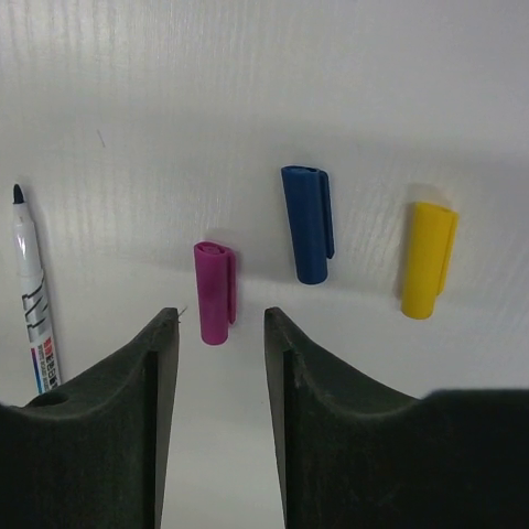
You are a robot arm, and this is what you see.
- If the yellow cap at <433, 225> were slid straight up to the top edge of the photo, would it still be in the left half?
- No.
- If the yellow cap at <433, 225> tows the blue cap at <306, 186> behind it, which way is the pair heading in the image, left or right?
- Right.
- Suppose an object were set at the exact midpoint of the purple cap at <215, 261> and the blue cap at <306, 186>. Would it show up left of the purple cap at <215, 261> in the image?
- No.
